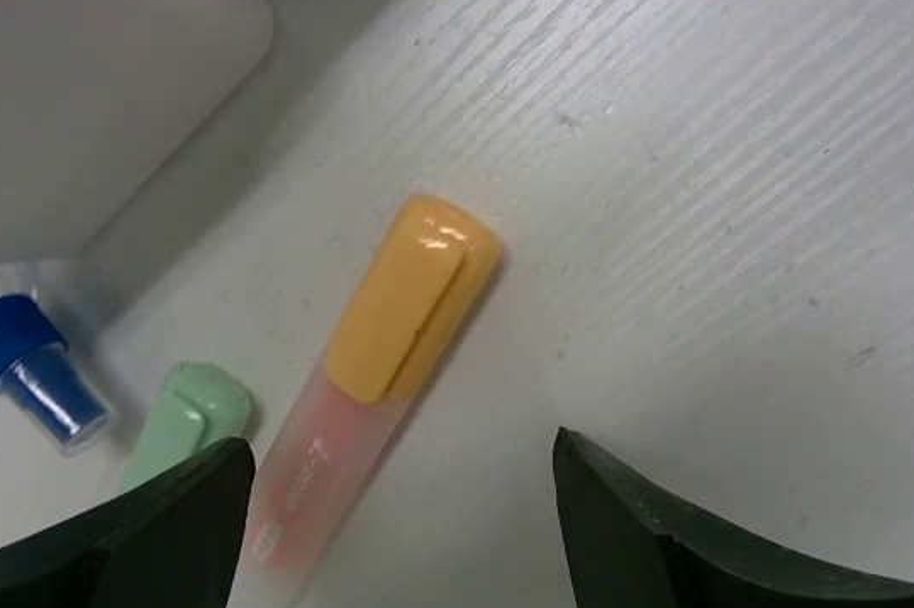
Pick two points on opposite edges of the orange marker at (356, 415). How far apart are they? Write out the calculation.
Actual span ≈ 2.3 cm
Edge pixels: (305, 386), (390, 435)
Span in the image = sqrt((390 - 305)^2 + (435 - 386)^2) = 98 px
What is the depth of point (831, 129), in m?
0.123
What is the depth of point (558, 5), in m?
0.133
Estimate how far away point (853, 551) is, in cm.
13.7
